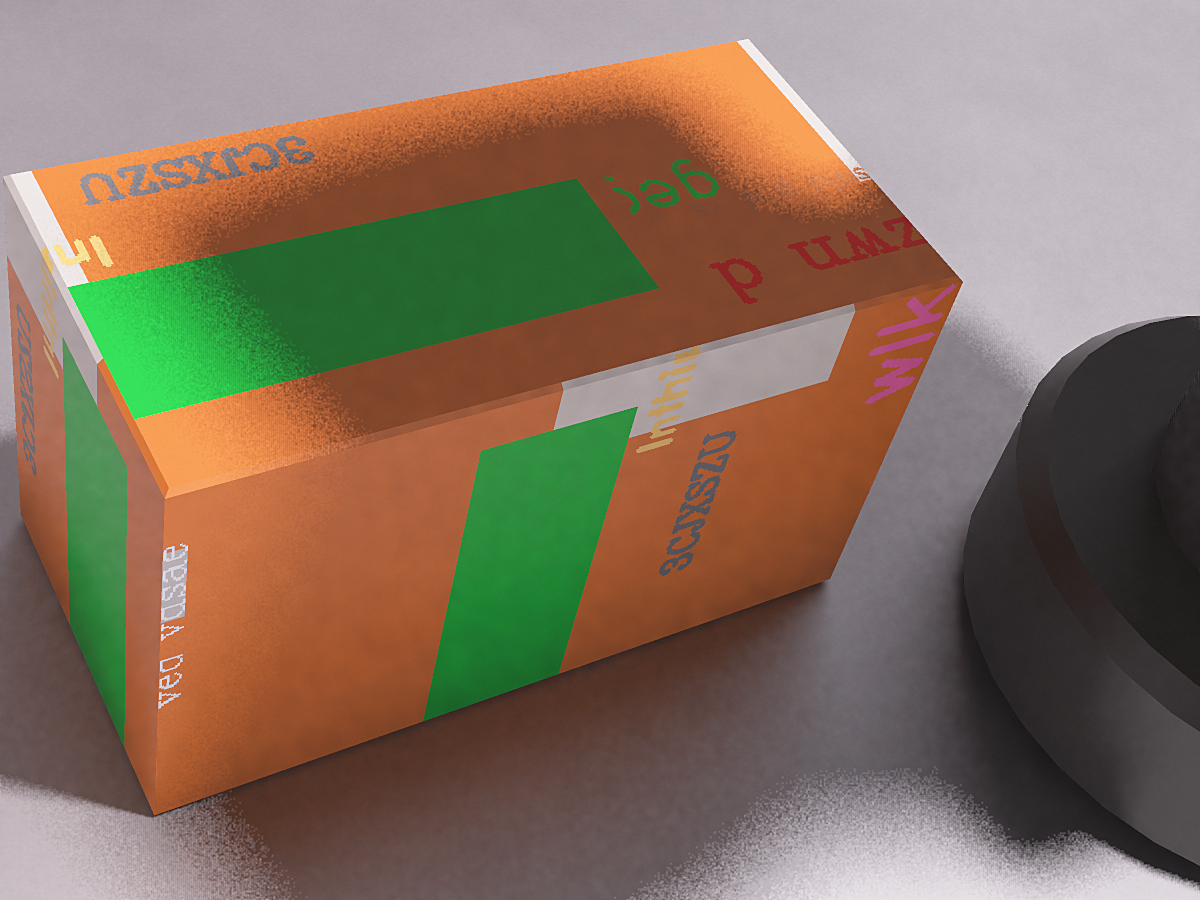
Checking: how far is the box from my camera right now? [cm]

Roughly 24.3 cm.

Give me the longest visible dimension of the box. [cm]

Roughly 14.6 cm.

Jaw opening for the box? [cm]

Roughly 9.5 cm.

